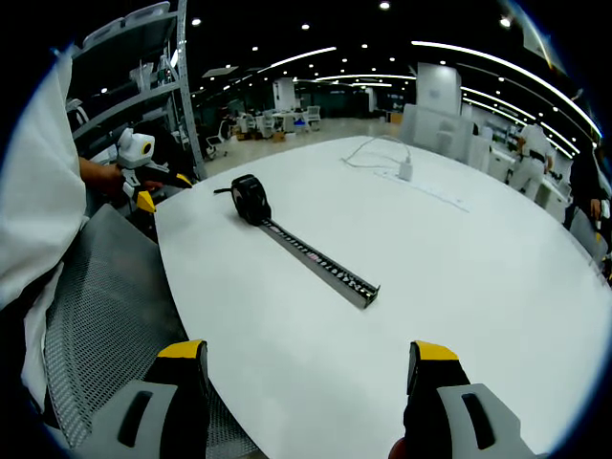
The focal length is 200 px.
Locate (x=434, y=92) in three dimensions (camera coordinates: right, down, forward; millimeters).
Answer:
(2661, -3189, 2752)

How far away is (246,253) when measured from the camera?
0.980 ft

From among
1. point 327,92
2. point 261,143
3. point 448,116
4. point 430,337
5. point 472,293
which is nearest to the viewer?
point 430,337

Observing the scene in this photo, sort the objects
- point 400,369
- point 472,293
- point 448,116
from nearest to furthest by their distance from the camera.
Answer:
point 400,369
point 472,293
point 448,116

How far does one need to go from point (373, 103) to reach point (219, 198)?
5.873m

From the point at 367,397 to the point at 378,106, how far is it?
6.167 m

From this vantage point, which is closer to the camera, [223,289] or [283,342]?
[283,342]

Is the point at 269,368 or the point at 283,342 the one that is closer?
the point at 269,368

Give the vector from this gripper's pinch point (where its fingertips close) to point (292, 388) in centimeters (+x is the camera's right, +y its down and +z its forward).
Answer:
(-2.0, 7.6, 3.0)

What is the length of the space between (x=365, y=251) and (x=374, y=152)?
56.6cm

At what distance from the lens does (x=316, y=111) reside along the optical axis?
3.816 metres

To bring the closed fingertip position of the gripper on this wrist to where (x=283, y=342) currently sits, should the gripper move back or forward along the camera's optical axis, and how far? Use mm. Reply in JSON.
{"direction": "forward", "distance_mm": 68}

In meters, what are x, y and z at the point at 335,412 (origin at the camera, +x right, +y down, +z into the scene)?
(0.024, 0.154, 0.135)

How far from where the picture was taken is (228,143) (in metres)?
3.841

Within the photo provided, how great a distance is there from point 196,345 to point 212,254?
23.0 cm

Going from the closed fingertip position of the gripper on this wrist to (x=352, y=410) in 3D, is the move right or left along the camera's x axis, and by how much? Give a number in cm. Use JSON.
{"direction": "right", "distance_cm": 3.6}

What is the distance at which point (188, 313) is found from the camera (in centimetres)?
21.7

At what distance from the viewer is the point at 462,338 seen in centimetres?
17.1

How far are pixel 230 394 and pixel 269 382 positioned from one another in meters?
0.042

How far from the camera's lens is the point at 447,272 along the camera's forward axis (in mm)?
252

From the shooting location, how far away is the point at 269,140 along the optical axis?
365.5 centimetres

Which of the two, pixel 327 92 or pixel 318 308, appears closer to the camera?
pixel 318 308

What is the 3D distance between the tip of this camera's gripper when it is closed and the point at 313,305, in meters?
0.104

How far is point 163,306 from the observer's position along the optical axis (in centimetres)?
24.9

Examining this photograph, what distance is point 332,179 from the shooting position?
49.2 cm

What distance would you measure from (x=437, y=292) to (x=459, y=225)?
20.9cm

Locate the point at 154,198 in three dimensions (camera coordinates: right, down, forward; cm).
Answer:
(-85.1, -24.6, 86.2)
